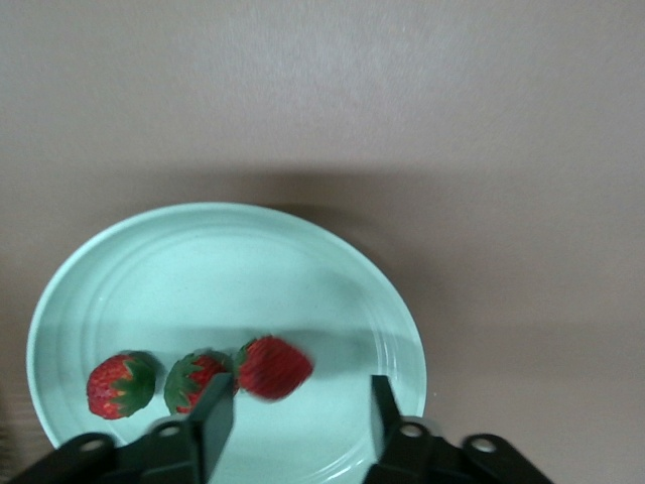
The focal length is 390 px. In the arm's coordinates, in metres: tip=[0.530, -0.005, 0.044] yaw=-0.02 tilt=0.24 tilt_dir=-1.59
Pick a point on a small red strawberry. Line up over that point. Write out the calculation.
Small red strawberry: at (272, 367)
Where the gripper would land: (304, 354)
Offset right in the image ~ -0.014 m
Offset up in the image ~ 0.001 m
Image right, in the arm's axes = (cos(yaw), sin(yaw)) = (cos(-0.02), sin(-0.02)) = (1.000, -0.020)
Image up, in the arm's axes = (-sin(yaw), cos(yaw)) = (0.020, 1.000)
Move = offset right * image right + offset up * image up = -0.014 * (1.000, -0.020) + 0.001 * (0.020, 1.000) = (-0.014, 0.001) m
New position = tip + move = (0.530, -0.005) + (-0.014, 0.001) = (0.516, -0.004) m
Length of the move = sqrt((-0.014)**2 + 0.001**2) = 0.014 m
Lined up before the move (within 0.02 m)? 0.014 < 0.02, so yes
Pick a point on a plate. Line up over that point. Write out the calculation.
Plate: at (179, 279)
Where the gripper would land: (304, 354)
Offset right in the image ~ -0.064 m
Offset up in the image ~ 0.033 m
Image right, in the arm's axes = (cos(yaw), sin(yaw)) = (cos(-0.02), sin(-0.02)) = (1.000, -0.020)
Image up, in the arm's axes = (-sin(yaw), cos(yaw)) = (0.020, 1.000)
Move = offset right * image right + offset up * image up = -0.064 * (1.000, -0.020) + 0.033 * (0.020, 1.000) = (-0.063, 0.034) m
New position = tip + move = (0.530, -0.005) + (-0.063, 0.034) = (0.467, 0.029) m
Length of the move = sqrt((-0.063)**2 + 0.034**2) = 0.072 m
Lined up before the move (within 0.02 m)? 0.072 >= 0.02, so no
